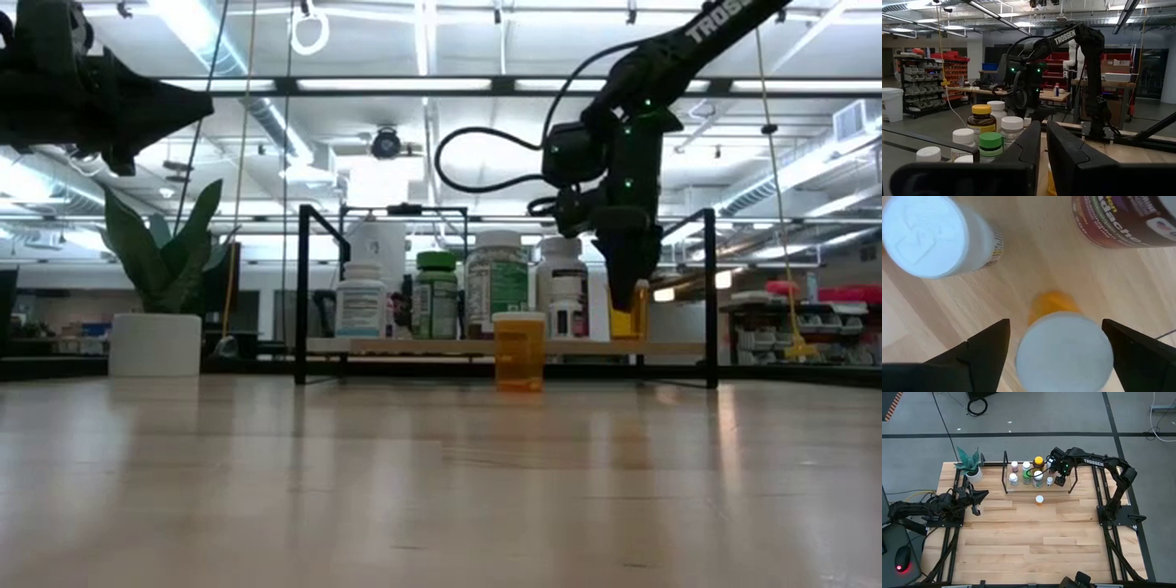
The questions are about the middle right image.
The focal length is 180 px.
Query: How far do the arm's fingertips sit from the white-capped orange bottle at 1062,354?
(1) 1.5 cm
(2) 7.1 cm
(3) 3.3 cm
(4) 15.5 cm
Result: 3
